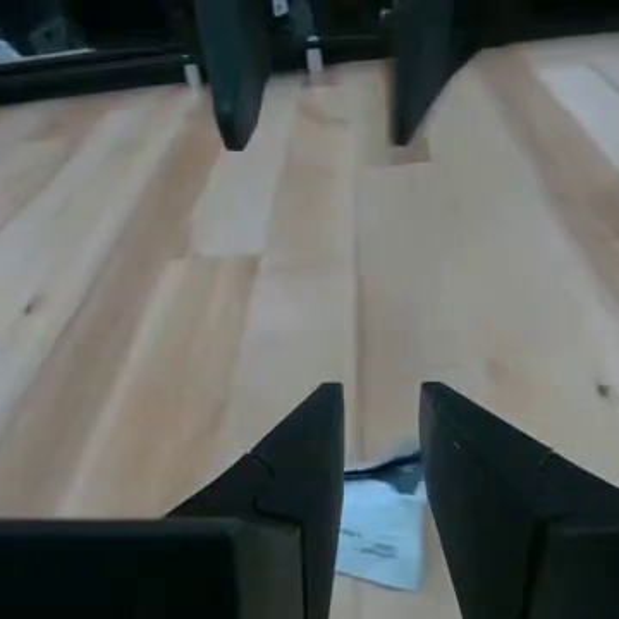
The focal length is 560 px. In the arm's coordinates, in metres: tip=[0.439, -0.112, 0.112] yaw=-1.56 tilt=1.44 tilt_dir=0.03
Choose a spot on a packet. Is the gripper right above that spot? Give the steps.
Packet: pixel (380, 527)
Going straight down, the gripper lands at: (394, 586)
Gap right in the picture ≈ -0.002 m
Gap up in the picture ≈ 0.015 m
Picture right, in the arm's axes = (cos(yaw), sin(yaw)) = (cos(-1.56), sin(-1.56)) = (0.011, -1.000)
Picture up, in the arm's axes = (-sin(yaw), cos(yaw)) = (1.000, 0.011)
Move = gap right × picture right + gap up × picture up = -0.002 × (0.011, -1.000) + 0.015 × (1.000, 0.011) = (0.015, 0.002) m
New position = tip + move = (0.439, -0.112) + (0.015, 0.002) = (0.454, -0.110) m
Distance to move = √(0.015² + 0.002²) = 0.015 m
Lined up (within 0.02 m)? 0.015 < 0.02, so yes
